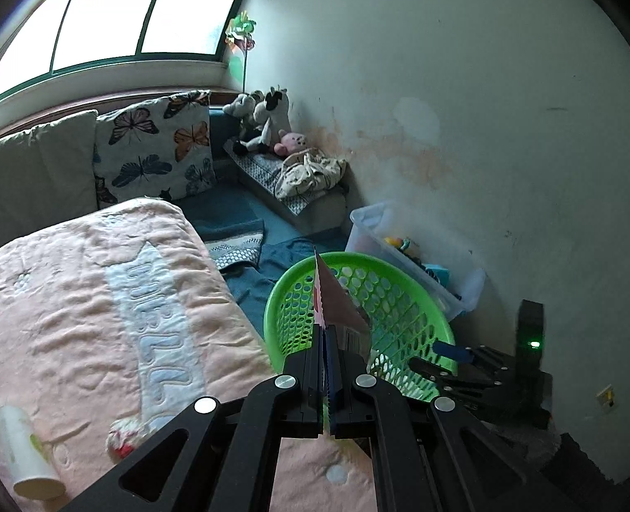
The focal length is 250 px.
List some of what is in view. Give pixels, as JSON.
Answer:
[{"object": "cup", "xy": [25, 458]}, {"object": "bed", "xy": [73, 309]}, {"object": "wrapper", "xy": [341, 314]}]

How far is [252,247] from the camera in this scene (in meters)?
0.84

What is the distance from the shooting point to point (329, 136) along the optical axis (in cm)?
106.2

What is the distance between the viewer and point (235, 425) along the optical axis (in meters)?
0.06

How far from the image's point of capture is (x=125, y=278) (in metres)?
0.28

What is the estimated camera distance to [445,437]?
49mm

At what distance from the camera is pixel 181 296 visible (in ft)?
0.97

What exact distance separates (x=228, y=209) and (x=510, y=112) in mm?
1133

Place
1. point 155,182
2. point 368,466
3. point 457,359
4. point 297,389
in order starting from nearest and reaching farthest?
1. point 297,389
2. point 368,466
3. point 457,359
4. point 155,182

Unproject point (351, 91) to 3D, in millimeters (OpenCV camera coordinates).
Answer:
(149, -699, 909)

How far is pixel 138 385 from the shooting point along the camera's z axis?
191mm

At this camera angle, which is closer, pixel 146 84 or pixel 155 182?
pixel 155 182

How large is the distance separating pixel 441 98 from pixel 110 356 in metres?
1.05

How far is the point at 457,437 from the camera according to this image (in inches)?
1.89

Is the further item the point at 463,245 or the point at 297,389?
the point at 463,245

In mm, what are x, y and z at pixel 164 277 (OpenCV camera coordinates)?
(-209, 28, 307)

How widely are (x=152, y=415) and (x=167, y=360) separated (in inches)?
2.65
